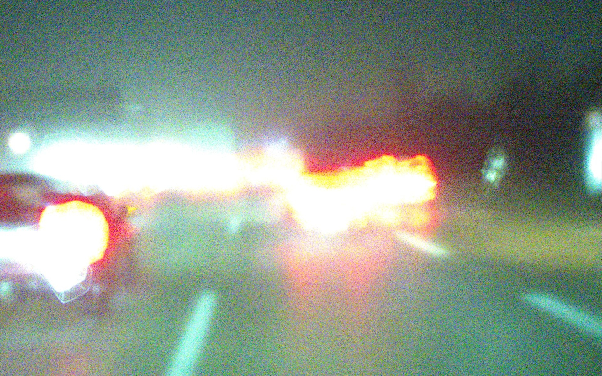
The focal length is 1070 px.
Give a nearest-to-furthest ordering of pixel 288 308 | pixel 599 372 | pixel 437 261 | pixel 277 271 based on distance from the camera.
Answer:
pixel 599 372
pixel 288 308
pixel 277 271
pixel 437 261

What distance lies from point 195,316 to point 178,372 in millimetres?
2967

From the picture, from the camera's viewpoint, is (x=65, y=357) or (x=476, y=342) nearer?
(x=65, y=357)

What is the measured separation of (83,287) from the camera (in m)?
8.91

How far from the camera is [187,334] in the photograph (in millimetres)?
9651

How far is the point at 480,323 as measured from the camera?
34.0 feet

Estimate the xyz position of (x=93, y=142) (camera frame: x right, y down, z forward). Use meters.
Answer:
(-9.32, -1.86, 48.71)

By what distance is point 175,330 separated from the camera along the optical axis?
32.6 feet

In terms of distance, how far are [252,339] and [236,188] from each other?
53703 mm

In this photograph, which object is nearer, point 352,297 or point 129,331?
point 129,331

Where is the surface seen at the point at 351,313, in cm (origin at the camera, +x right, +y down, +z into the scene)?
(55, 133, 1119)

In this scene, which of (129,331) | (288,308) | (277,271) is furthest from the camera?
(277,271)

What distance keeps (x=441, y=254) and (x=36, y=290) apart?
10911 millimetres

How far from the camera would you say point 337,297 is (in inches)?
479

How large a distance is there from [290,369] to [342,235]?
12.2 m

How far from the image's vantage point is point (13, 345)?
8.70 meters

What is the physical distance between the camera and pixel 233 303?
1177 cm

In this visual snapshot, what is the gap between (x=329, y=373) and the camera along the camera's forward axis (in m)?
8.02

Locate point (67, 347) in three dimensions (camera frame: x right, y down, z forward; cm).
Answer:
(-191, 134, 886)

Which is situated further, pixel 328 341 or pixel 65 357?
pixel 328 341

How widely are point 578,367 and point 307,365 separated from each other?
2.10 meters

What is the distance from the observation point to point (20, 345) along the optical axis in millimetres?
8838

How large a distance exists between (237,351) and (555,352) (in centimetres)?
263
